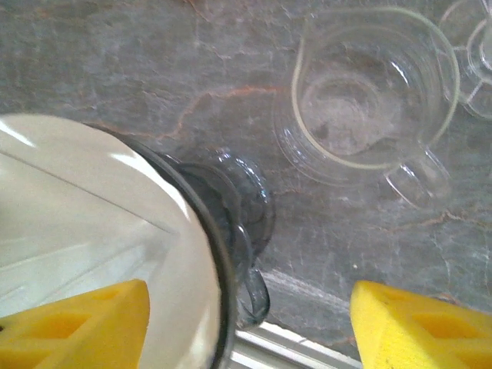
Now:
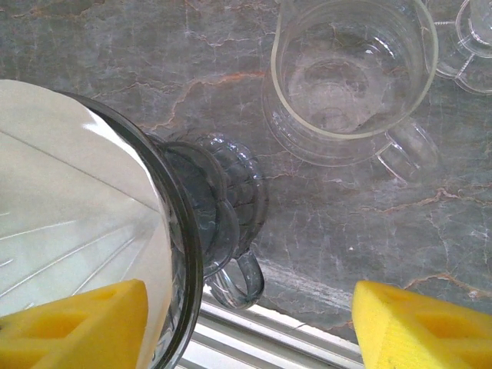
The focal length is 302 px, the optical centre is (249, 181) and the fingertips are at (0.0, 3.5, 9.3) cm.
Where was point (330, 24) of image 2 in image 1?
[343, 43]
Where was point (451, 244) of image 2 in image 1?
[453, 265]
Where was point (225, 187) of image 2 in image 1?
[239, 208]
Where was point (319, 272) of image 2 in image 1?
[322, 288]
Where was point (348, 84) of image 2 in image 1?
[358, 104]
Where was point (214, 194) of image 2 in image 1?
[227, 214]
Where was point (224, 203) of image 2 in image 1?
[237, 223]
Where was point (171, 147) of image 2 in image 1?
[185, 168]
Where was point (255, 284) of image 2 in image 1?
[261, 303]
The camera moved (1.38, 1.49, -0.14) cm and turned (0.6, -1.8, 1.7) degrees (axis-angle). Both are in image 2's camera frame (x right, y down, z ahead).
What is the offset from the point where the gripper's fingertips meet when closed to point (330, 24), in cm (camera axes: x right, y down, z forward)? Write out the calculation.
Same point in image 1: (343, 43)
Lens distortion: small
With the camera's turn undone = (343, 43) rotated by (-0.6, 1.8, -1.7) degrees = (349, 43)
Parallax in x = 349 - 330 = 19 px
Pixels from centre = 349 - 249 = 100 px
Depth = (focal length * move right - pixels from centre * move ahead) / parallax = (302 * 1.38 - 100 * (-0.14)) / 19 = (416.76 - (-14)) / 19 = 430.76 / 19 = 22.7 cm
Right of the camera = (x - centre x) * depth / focal length = (330 - 249) * 22.7 / 302 = 6.1 cm
Down from the camera = (y - centre y) * depth / focal length = (24 - 181) * 22.7 / 302 = -11.8 cm
From the fingertips = (right, down, depth) - fingertips = (6.1, -11.8, 22.7) - (0.0, 3.5, 9.3) = (6.1, -15.3, 13.4) cm
Between the fingers? no
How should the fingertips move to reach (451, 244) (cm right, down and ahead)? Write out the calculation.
Same point in image 1: (453, 265)
Lens distortion: small
With the camera's turn undone = (453, 265) rotated by (-0.6, 1.8, -1.7) degrees = (470, 264)
Parallax in y = 264 - 244 = 20 px
Pixels from centre = 264 - 181 = 83 px
Depth = (focal length * move down - pixels from centre * move ahead) / parallax = (302 * 1.49 - 83 * (-0.14)) / 20 = (449.98 - (-11.62)) / 20 = 461.6 / 20 = 23.1 cm
Right of the camera: about 15.7 cm
Down from the camera: about 4.9 cm
From the fingertips = (right, down, depth) - fingertips = (15.7, 4.9, 23.1) - (0.0, 3.5, 9.3) = (15.7, 1.4, 13.8) cm
Between the fingers? no
